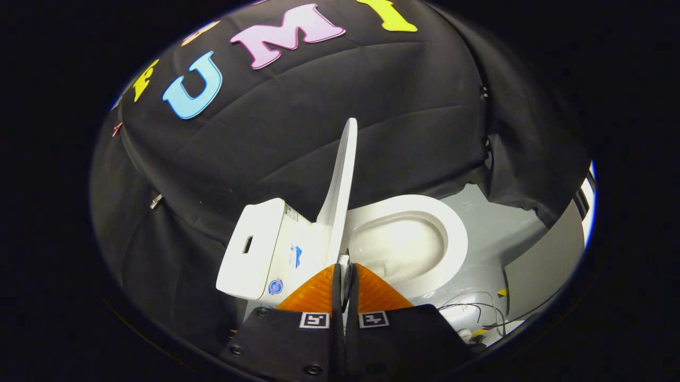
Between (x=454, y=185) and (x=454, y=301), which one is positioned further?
(x=454, y=185)

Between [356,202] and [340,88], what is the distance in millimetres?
659

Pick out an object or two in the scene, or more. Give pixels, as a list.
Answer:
- open bowl (398, 249)
- tank (254, 249)
- grey floor (494, 227)
- seat ring (451, 234)
- toilet lid (340, 186)

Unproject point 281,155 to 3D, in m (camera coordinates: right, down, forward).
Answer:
(-0.268, -0.184, 0.672)

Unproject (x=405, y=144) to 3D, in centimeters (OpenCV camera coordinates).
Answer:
(26.8, -25.0, 69.6)

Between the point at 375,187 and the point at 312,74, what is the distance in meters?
0.67

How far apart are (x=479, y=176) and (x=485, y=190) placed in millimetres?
132

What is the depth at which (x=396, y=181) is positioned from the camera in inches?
33.73

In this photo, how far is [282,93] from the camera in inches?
19.26

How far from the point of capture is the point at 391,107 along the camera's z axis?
1.847 ft

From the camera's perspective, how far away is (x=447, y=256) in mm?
368

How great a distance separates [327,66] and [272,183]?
635mm

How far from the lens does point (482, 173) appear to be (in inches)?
36.22

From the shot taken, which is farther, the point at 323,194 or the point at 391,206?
the point at 323,194

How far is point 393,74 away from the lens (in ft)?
1.47

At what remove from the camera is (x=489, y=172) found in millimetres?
863

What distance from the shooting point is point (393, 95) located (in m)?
0.52

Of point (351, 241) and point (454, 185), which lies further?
point (454, 185)
